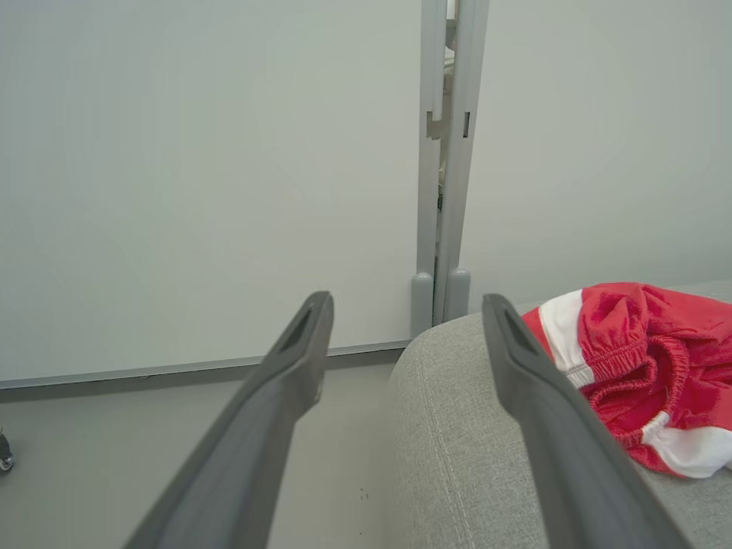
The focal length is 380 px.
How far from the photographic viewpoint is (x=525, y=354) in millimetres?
80

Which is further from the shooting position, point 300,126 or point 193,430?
point 193,430

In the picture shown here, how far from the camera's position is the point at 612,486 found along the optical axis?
2.08 inches

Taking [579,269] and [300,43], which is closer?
[300,43]

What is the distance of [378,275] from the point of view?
68.2cm

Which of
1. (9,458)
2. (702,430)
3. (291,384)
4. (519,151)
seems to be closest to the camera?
(291,384)

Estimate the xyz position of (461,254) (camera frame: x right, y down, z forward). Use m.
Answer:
(0.174, -0.037, 0.676)

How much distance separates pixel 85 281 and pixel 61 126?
248 mm

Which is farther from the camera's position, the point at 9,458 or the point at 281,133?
the point at 9,458

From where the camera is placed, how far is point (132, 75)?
501 mm

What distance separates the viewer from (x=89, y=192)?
573 mm

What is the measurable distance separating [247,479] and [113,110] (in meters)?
0.609

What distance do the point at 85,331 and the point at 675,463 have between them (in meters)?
0.854

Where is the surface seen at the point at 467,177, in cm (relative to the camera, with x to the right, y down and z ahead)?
(16.1, -15.5, 59.7)

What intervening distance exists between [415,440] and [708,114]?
0.695 meters

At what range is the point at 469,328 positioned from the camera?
0.392 m

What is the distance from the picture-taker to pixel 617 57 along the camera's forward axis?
20.27 inches

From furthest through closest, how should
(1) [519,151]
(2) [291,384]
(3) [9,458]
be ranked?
(3) [9,458] → (1) [519,151] → (2) [291,384]

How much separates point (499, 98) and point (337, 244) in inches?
13.02

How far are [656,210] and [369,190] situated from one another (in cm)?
52.7

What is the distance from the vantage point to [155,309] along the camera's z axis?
68.2cm

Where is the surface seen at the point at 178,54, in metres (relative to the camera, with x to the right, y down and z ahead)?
(-0.231, -0.272, 0.492)

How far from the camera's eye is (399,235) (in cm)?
64.5
